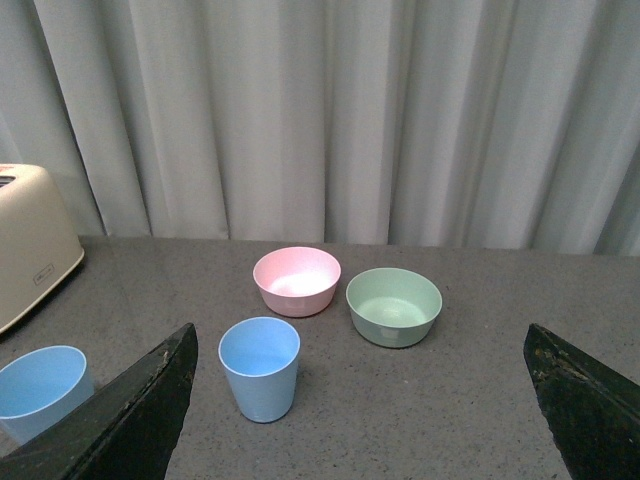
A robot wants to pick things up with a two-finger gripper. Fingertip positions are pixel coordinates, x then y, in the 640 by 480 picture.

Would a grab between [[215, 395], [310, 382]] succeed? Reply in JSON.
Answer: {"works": true}

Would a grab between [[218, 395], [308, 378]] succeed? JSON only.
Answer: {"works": true}

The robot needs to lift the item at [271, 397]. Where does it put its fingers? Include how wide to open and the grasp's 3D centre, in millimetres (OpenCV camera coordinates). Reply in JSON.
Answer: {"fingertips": [[217, 400], [311, 380]], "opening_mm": 88, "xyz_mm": [-51, 135, 369]}

